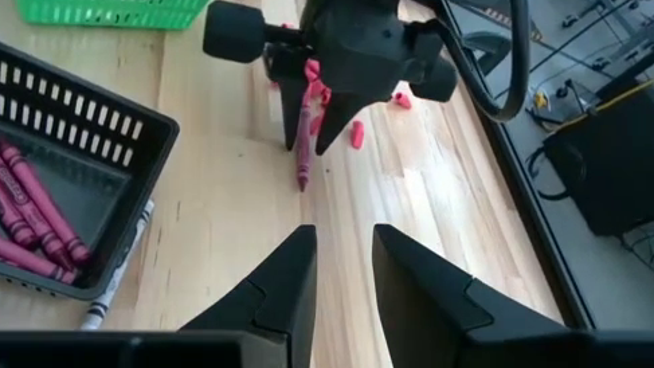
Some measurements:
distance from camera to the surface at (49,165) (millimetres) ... 251
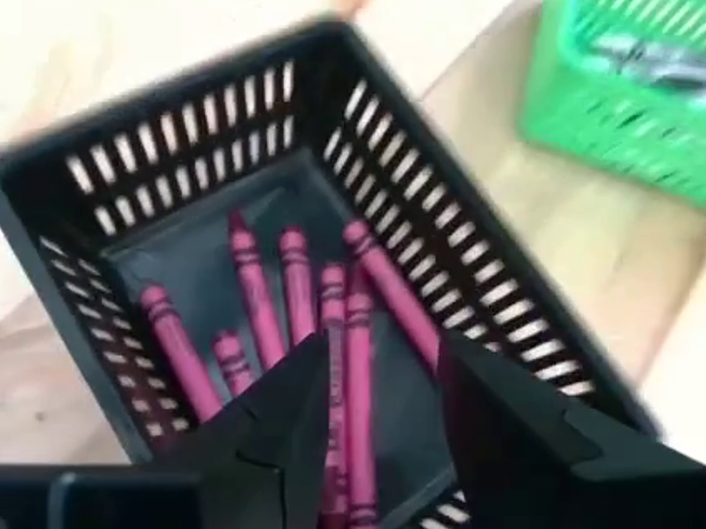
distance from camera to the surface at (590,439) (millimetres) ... 64
